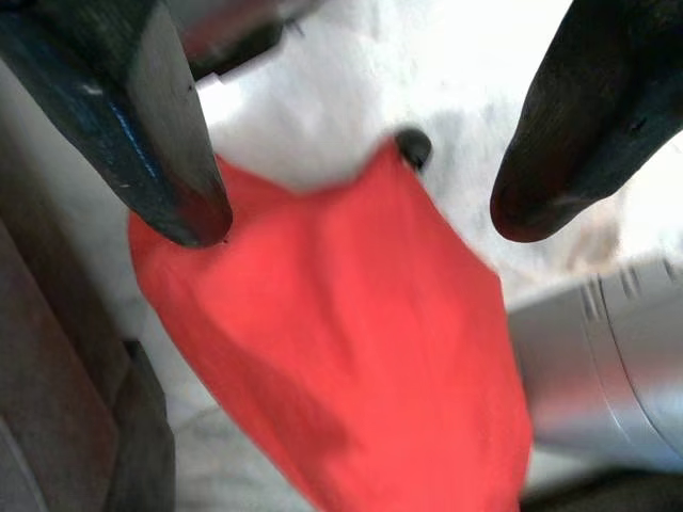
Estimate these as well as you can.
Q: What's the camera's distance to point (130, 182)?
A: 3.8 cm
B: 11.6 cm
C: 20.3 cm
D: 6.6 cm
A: D
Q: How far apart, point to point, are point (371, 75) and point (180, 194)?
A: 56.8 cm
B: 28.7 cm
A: A
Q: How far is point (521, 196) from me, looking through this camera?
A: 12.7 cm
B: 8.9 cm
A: B
